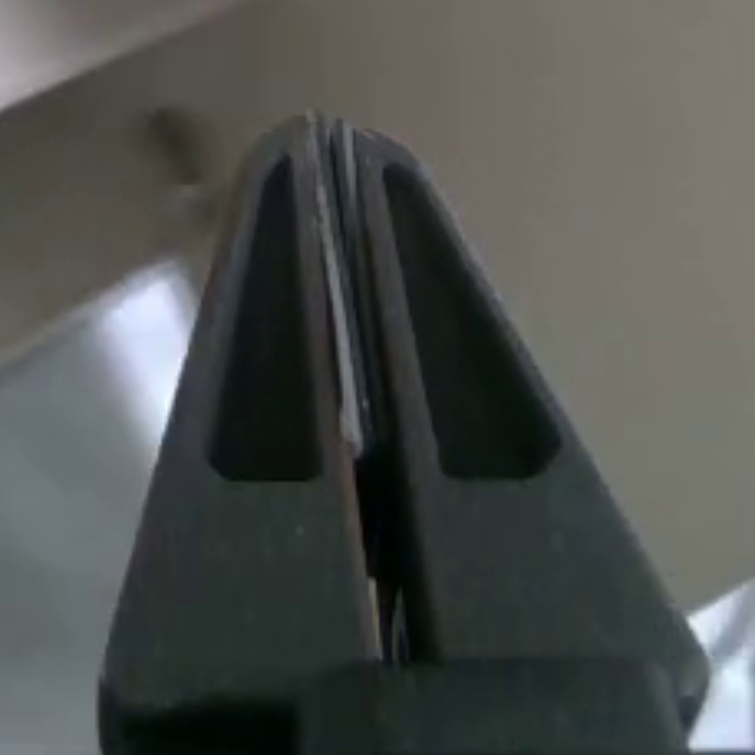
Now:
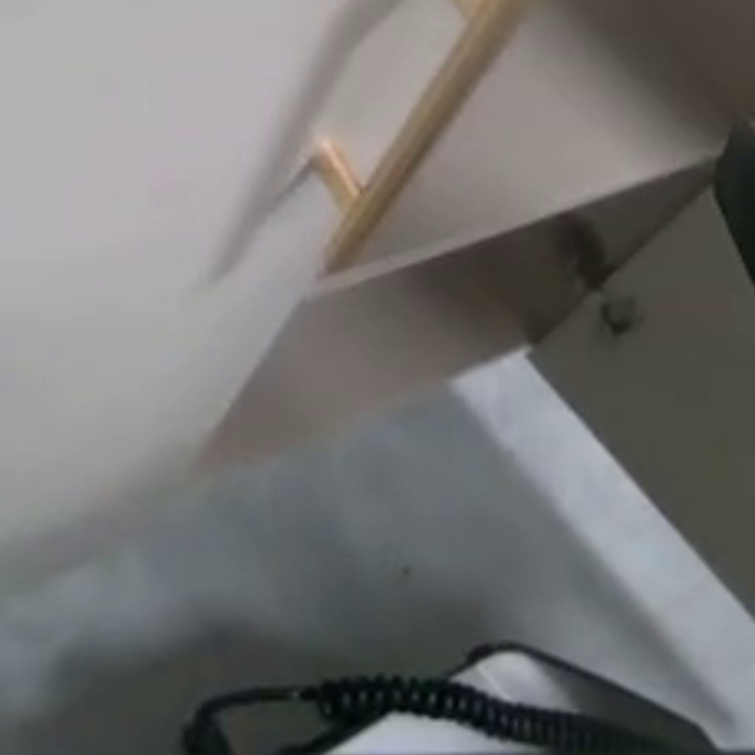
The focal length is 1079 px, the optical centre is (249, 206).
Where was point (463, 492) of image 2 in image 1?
[102, 442]
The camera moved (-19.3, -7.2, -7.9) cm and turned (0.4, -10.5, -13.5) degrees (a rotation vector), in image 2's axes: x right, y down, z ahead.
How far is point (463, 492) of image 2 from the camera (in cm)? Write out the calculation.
Same point in image 1: (102, 442)
Lens distortion: small
Corrected for the turn = (102, 442) rotated by (-0.4, 10.5, 13.5) degrees = (248, 430)
Disparity in x = 248 - 463 = -215 px
Pixels from centre = 248 - 249 = -1 px
Depth = (focal length × move right - pixels from centre × move ahead) / disparity = (1079 × (-19.3) - (-1) × (-7.9)) / (-215) = (-20824.7 - 7.9) / (-215) = -20832.6 / (-215) = 96.9 cm
